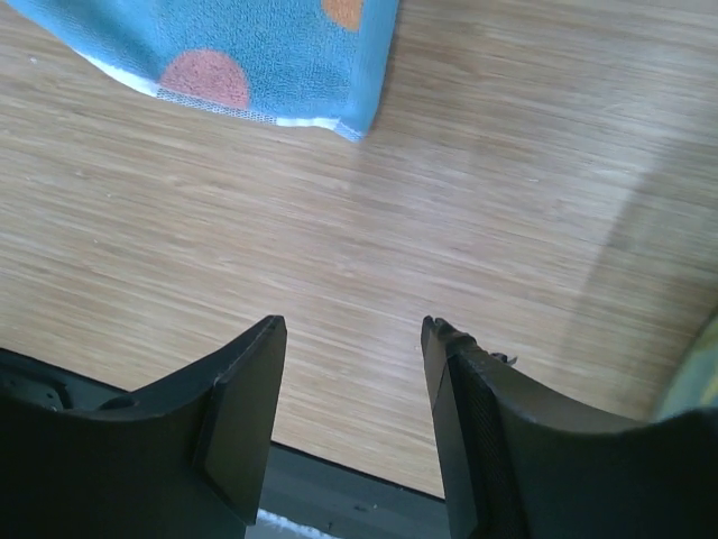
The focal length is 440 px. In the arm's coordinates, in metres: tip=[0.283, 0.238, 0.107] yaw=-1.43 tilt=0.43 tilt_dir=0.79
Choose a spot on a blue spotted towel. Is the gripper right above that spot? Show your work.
Blue spotted towel: pixel (283, 62)
Spot straight below the gripper: (402, 219)
Error right in the picture ~ -0.057 m
Error up in the picture ~ 0.072 m
Picture right, in the arm's axes = (cos(yaw), sin(yaw)) = (cos(-1.43), sin(-1.43)) = (0.140, -0.990)
Picture up, in the arm's axes = (-sin(yaw), cos(yaw)) = (0.990, 0.140)
Move = error right * picture right + error up * picture up = -0.057 * (0.140, -0.990) + 0.072 * (0.990, 0.140) = (0.063, 0.067) m
Goal = tip + move = (0.283, 0.238) + (0.063, 0.067) = (0.346, 0.305) m
Length of the move = sqrt(0.063**2 + 0.067**2) = 0.092 m
Lined up (within 0.02 m)? 0.092 >= 0.02, so no
